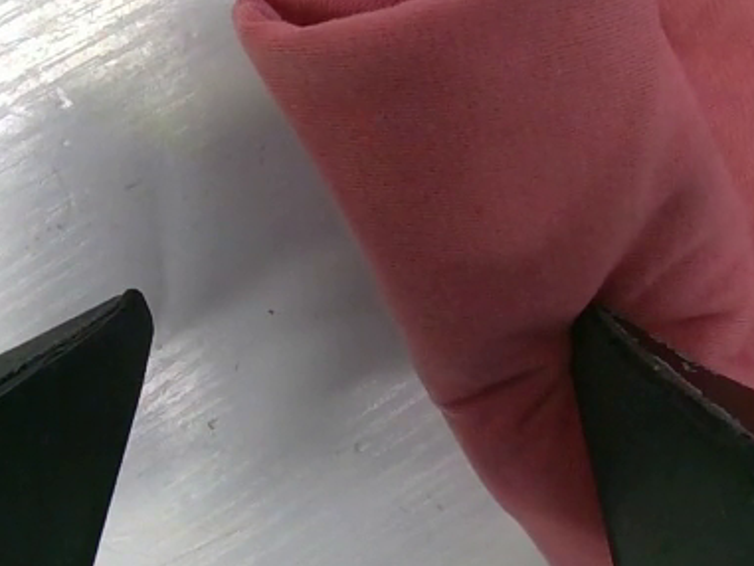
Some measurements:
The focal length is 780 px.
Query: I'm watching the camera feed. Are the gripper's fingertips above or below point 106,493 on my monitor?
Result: above
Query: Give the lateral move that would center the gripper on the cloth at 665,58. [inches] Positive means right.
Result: +2.1
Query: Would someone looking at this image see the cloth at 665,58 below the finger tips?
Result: no
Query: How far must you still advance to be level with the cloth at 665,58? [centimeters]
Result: 2.7
